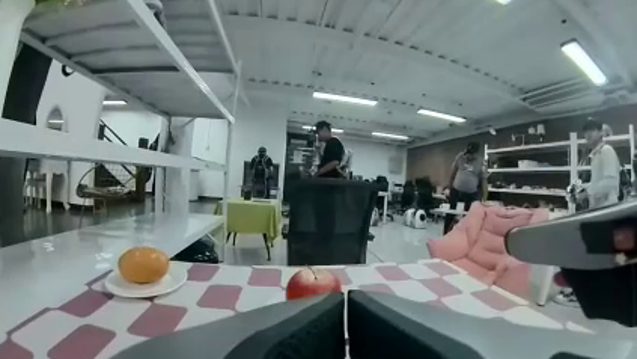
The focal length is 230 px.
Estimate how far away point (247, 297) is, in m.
0.33
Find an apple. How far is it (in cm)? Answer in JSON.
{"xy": [313, 284], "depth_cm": 28.7}
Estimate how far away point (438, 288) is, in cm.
41.1
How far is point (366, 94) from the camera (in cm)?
456.8
